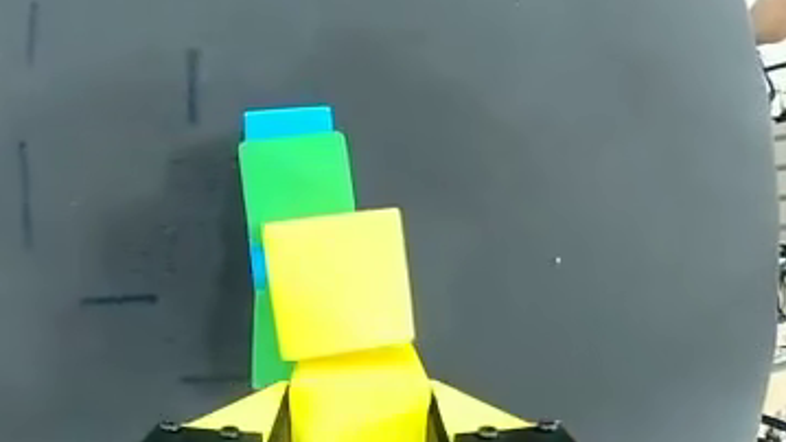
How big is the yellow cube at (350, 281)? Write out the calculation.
Physical size ≈ 3.0 cm
Opposite edges: (269, 293), (406, 274)
Size in pixels = √((406 − 269)² + (293 − 274)²) = 138 px
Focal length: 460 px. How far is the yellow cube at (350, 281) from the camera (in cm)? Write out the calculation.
Distance = focal length × physical size / size in pixels = 460 × 3.0 / 138 = 10.0 cm
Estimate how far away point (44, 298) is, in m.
0.17
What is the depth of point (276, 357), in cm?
12.3
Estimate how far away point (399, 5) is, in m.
0.19
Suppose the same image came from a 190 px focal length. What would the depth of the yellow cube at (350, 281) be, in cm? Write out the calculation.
Distance = focal length × physical size / size in pixels = 190 × 3.0 / 138 = 4.1 cm
